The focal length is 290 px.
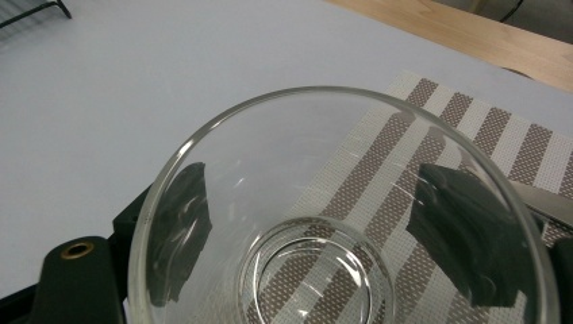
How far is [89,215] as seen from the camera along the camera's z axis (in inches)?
5.98

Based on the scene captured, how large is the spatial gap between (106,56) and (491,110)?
0.27 m

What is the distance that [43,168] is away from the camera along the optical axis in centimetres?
16.9

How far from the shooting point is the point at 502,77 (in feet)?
0.64

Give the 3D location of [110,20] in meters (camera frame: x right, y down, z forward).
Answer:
(-0.151, -0.121, 0.250)

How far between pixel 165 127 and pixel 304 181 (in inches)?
3.85

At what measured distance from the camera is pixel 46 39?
23.7 centimetres

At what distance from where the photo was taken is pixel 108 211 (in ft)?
0.50

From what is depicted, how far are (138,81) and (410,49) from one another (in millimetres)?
197

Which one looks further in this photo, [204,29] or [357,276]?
[204,29]

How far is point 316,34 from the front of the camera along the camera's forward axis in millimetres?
228

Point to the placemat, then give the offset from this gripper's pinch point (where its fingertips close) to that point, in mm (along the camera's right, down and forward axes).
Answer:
(473, 127), offset (102, -27, 61)

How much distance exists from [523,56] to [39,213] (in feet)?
1.16

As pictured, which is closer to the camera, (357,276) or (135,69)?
(357,276)

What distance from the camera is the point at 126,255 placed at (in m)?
0.07

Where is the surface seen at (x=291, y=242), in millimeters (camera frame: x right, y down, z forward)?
(2, 34, 124)

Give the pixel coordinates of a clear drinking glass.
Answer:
[270, 168]

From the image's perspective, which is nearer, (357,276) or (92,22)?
(357,276)

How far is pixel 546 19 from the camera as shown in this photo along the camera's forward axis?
131.9 centimetres
